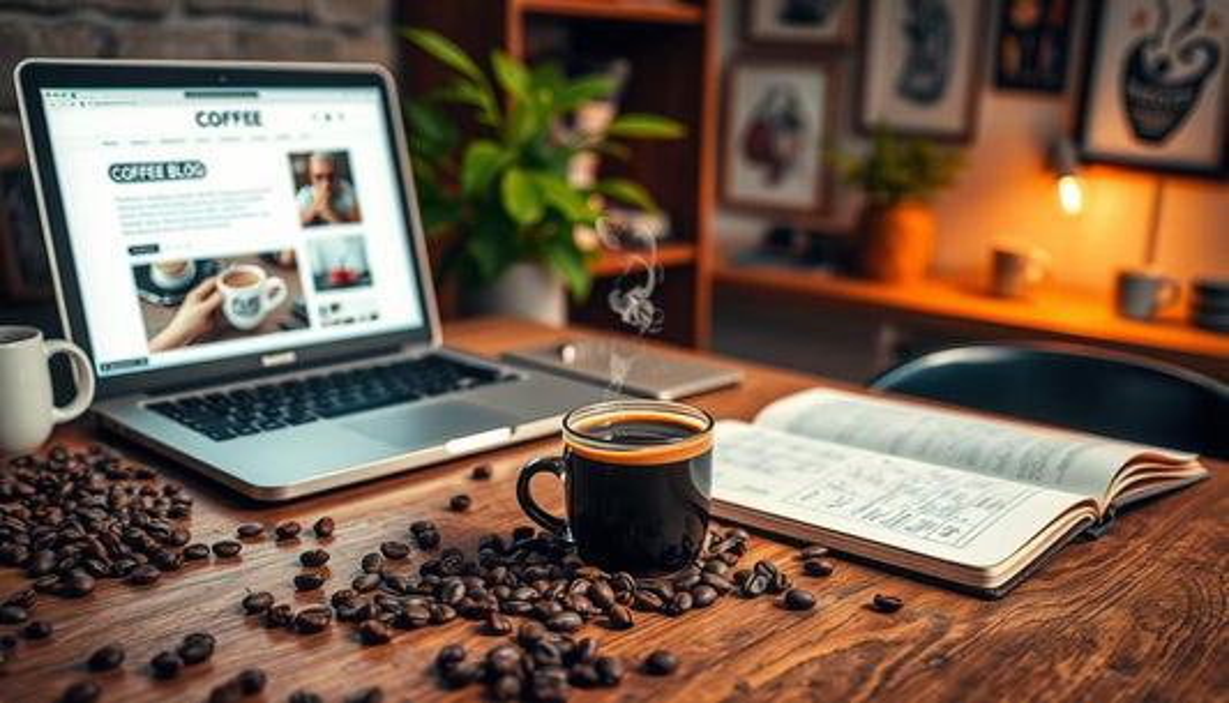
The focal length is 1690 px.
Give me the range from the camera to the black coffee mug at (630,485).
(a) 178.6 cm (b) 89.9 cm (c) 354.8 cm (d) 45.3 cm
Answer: b
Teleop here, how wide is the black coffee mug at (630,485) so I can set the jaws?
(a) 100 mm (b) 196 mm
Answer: a
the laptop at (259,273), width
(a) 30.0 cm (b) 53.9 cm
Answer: a
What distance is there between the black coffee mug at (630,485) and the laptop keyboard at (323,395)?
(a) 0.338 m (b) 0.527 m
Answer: a
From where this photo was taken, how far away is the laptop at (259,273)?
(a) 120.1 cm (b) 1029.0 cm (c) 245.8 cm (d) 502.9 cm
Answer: a
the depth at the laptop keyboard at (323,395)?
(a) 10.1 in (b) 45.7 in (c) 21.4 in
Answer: b
